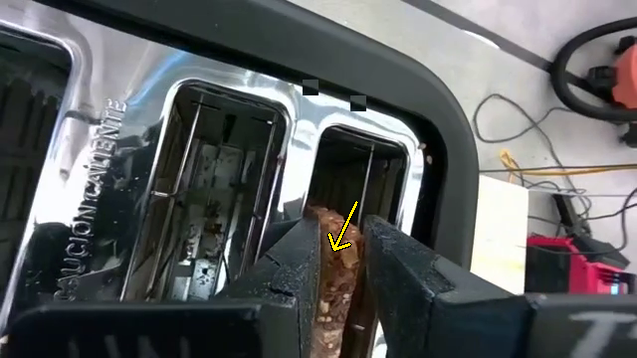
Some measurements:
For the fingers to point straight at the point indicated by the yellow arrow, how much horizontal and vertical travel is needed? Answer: 0.5 cm left and 0.5 cm down.
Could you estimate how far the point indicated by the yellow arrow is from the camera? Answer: Close to 11.0 cm.
